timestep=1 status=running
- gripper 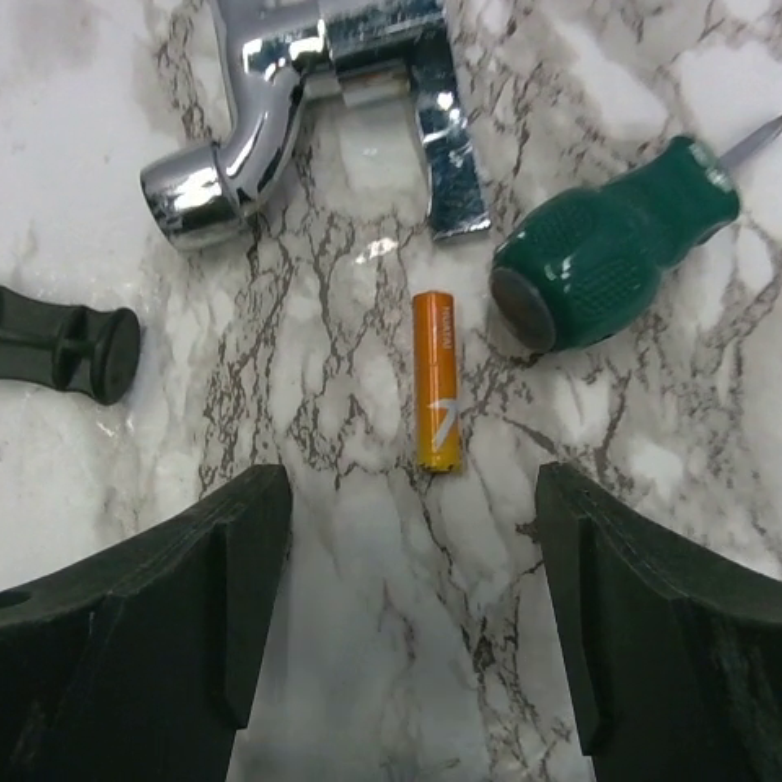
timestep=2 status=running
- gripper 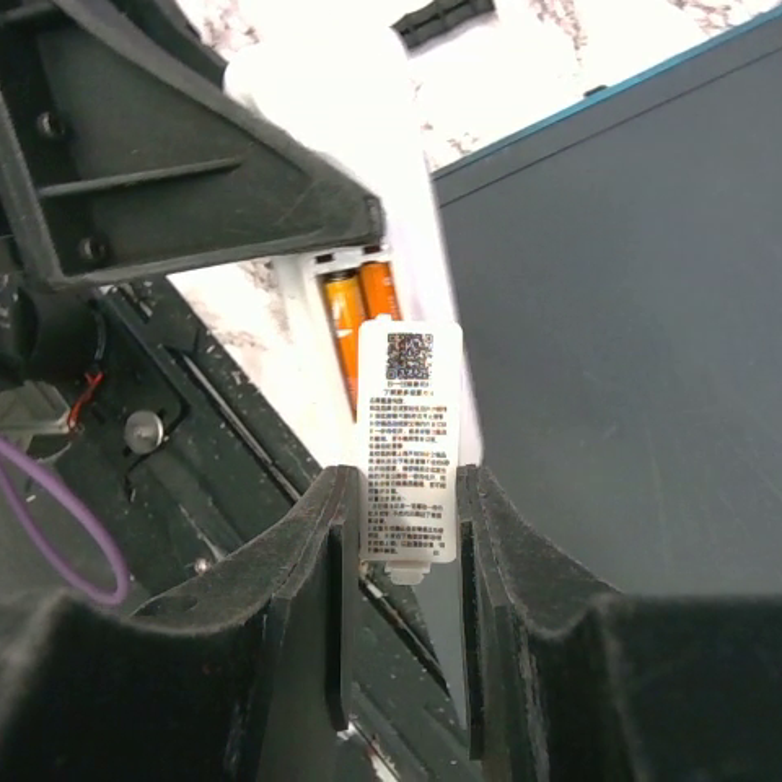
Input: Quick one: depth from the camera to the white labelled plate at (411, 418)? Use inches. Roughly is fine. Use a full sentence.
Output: The camera sees the white labelled plate at (411, 418) at a depth of 6 inches.
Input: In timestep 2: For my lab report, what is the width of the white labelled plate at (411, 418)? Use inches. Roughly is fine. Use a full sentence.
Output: The span of the white labelled plate at (411, 418) from edge to edge is 1 inch.
